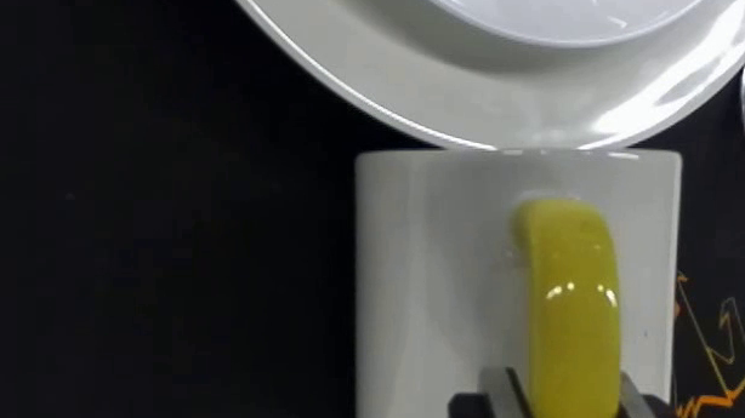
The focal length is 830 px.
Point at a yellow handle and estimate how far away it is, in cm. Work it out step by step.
Position in the image: (576, 314)
Edges: (529, 373), (619, 366)
Size in pixels = sqrt((619 - 529)**2 + (373 - 366)**2) = 90 px
Real size ~ 1.6 cm
Depth = focal length * real size / size in pixels = 830 * 1.6 / 90 = 14.8 cm
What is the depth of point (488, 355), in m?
0.185
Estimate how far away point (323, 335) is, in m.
0.244
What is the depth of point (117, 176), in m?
0.210
